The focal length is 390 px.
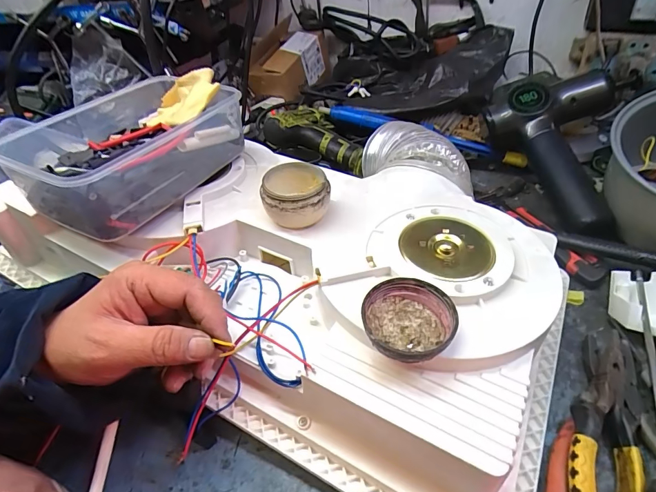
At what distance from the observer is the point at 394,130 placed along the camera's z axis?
0.486m

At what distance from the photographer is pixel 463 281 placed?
301mm

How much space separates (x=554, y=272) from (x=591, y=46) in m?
0.487

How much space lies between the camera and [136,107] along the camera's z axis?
0.652 m

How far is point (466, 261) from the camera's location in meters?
0.318

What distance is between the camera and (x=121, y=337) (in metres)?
0.253

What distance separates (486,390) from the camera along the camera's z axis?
259mm

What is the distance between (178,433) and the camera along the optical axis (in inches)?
13.49

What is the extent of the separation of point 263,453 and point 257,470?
13 mm

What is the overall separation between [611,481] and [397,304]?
0.653 ft

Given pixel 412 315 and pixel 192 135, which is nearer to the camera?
pixel 412 315

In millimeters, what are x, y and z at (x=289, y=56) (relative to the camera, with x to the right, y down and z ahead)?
(-67, -336, 681)

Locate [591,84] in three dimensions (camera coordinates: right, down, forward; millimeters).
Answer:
(354, -217, 501)

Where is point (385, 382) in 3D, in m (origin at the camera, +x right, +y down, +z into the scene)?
(0.040, 0.092, 0.266)

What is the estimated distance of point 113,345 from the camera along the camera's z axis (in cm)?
25.0

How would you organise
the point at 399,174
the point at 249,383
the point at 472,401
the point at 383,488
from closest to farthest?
the point at 472,401
the point at 383,488
the point at 249,383
the point at 399,174

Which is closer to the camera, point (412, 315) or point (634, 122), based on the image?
point (412, 315)

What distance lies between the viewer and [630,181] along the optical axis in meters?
0.400

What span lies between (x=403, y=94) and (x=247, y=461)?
0.595 meters

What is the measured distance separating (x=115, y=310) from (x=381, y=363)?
0.183 metres

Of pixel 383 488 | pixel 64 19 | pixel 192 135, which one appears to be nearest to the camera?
pixel 383 488

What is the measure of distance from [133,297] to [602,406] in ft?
1.151

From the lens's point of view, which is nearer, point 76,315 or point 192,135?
point 76,315
